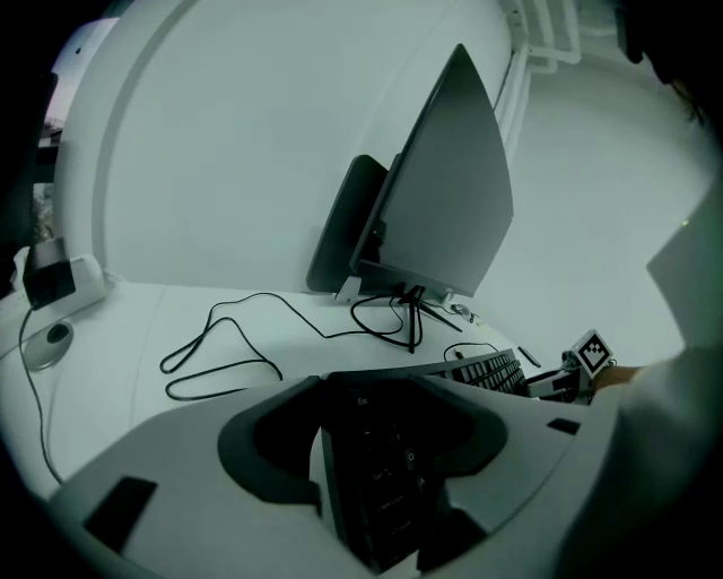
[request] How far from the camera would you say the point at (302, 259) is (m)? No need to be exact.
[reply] Close to 0.35 m.
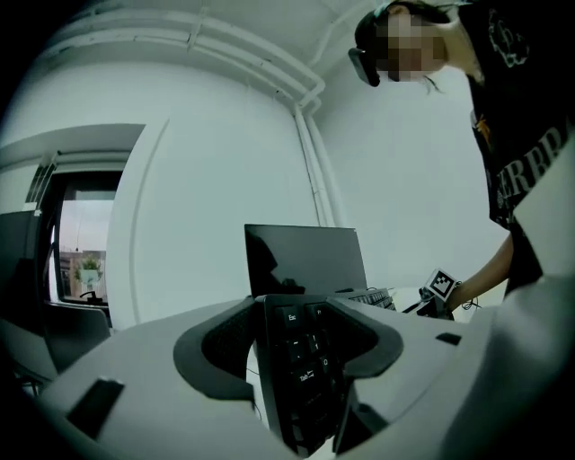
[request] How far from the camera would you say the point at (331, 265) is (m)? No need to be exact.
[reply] Close to 0.54 m.
